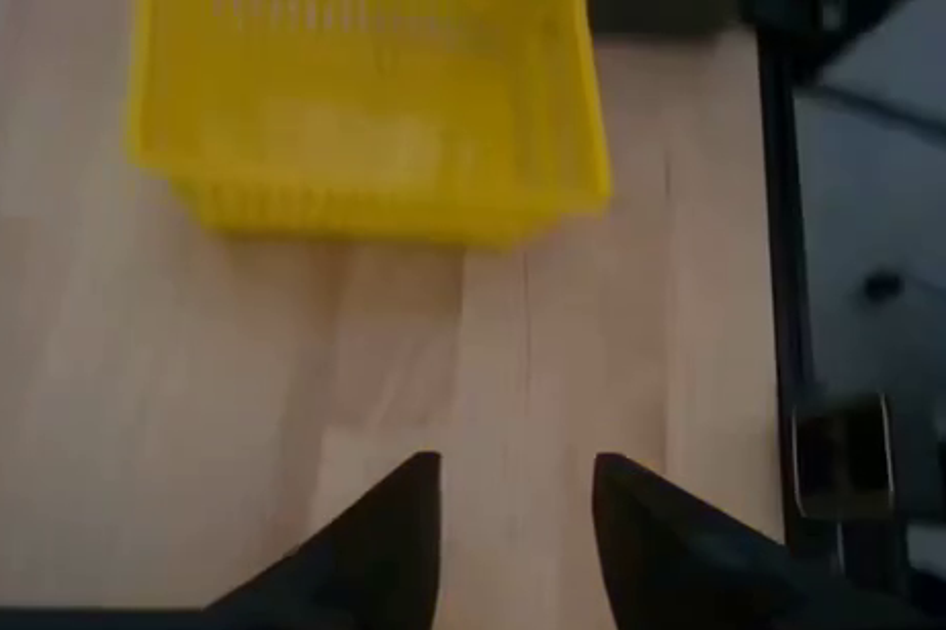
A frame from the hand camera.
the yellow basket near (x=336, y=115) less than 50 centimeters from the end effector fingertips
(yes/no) Yes
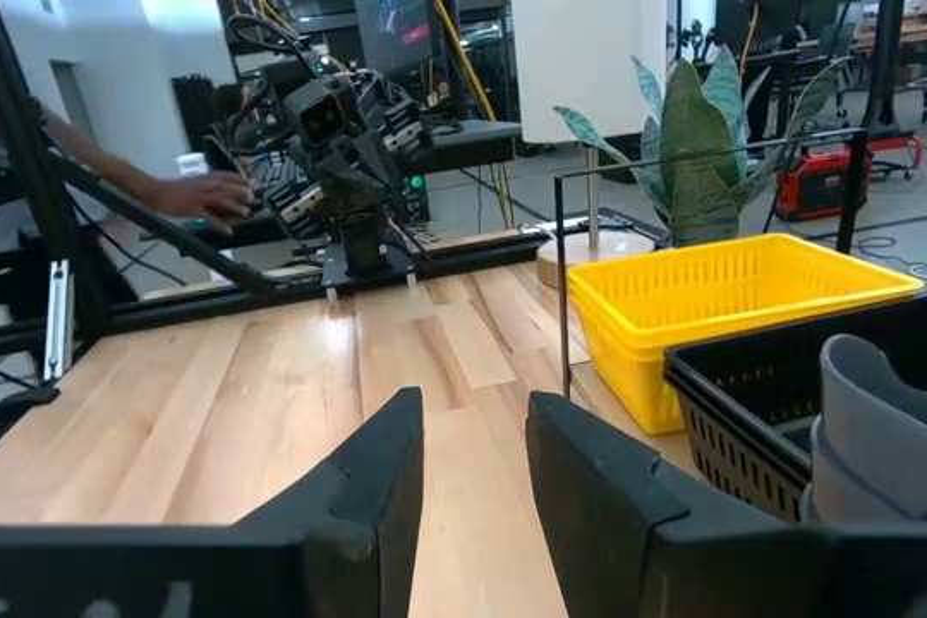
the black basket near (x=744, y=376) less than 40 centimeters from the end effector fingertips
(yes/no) Yes
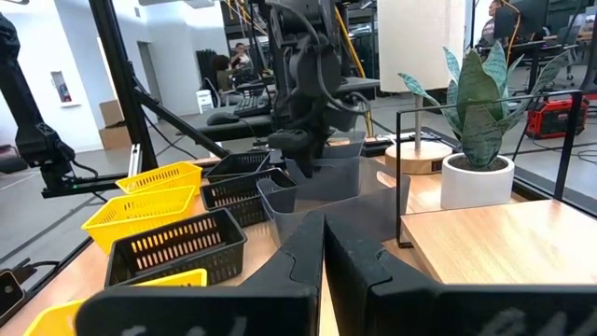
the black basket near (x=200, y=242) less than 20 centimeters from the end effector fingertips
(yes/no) No
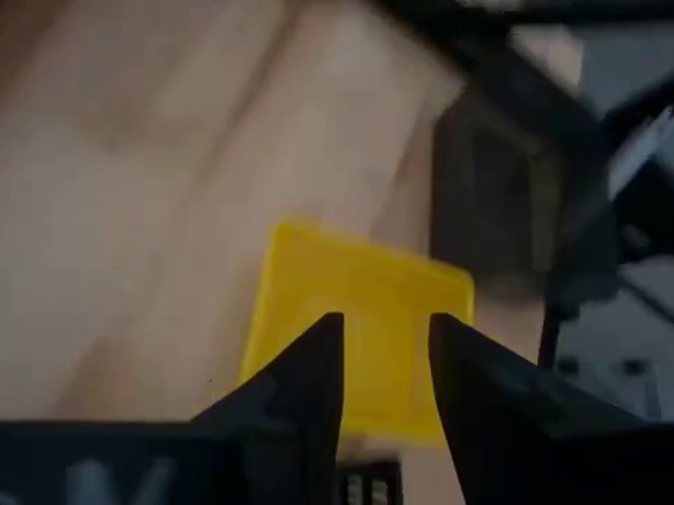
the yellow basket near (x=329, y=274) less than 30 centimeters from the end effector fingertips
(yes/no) Yes
